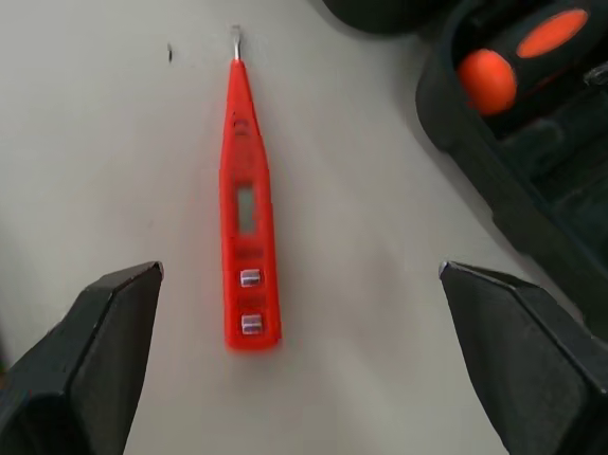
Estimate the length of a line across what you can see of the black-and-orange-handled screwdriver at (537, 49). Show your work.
True size: about 2.3 cm
Edges: (519, 22), (556, 77)
Size in pixels = sqrt((556 - 519)^2 + (77 - 22)^2) = 66 px
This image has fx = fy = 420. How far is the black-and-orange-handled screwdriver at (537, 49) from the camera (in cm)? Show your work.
Depth = focal length * true size / size in pixels = 420 * 2.3 / 66 = 14.6 cm
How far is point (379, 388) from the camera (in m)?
0.14
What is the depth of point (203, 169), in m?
0.15
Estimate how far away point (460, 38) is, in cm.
14.0
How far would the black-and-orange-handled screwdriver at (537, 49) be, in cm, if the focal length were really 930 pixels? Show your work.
Depth = focal length * true size / size in pixels = 930 * 2.3 / 66 = 32.4 cm
